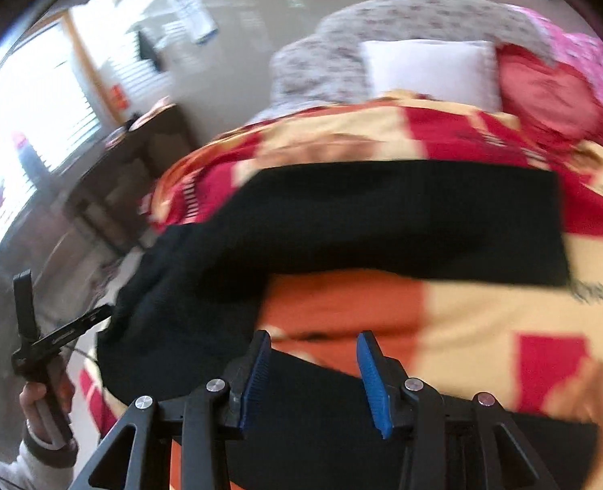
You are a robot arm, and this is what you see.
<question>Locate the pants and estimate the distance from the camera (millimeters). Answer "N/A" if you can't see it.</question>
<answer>x=388, y=222, 209mm</answer>
